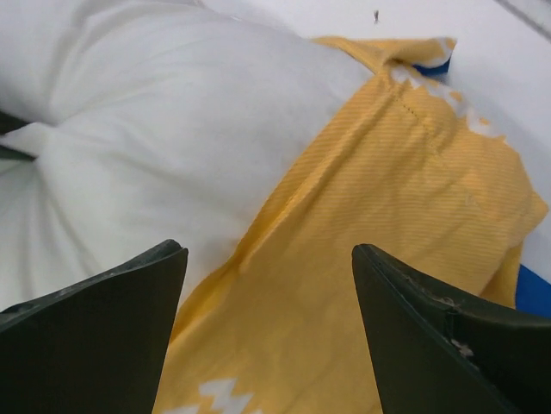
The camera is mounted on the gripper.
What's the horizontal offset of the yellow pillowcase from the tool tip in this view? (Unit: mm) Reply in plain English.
Approximately 78 millimetres right.
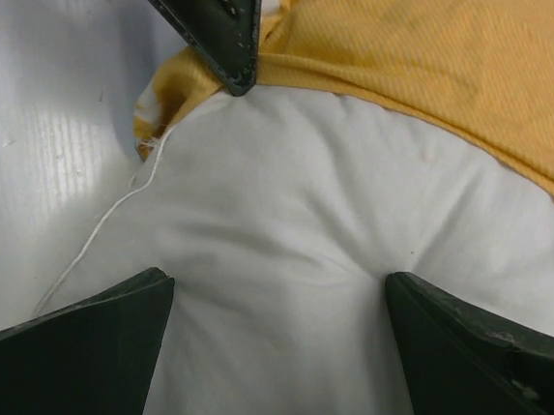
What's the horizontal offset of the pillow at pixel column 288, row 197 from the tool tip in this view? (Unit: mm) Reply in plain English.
Approximately 4 millimetres right.
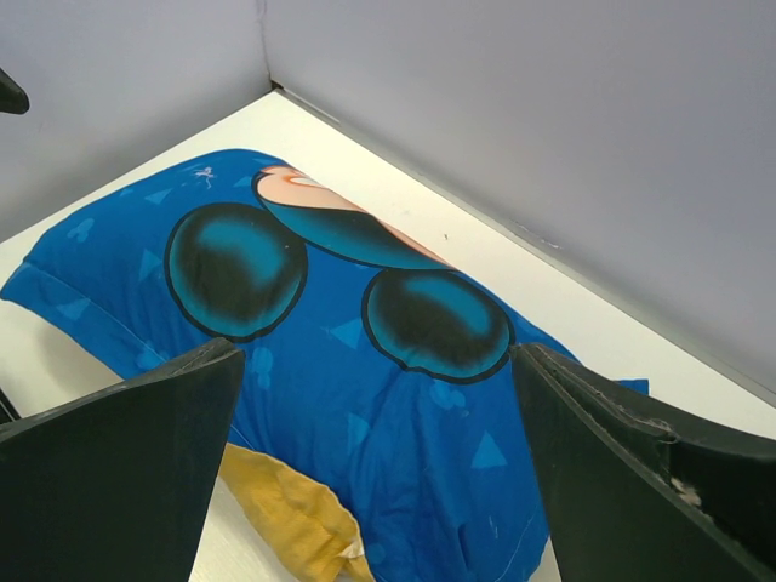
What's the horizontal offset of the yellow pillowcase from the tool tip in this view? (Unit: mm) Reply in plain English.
Approximately 72 millimetres left.
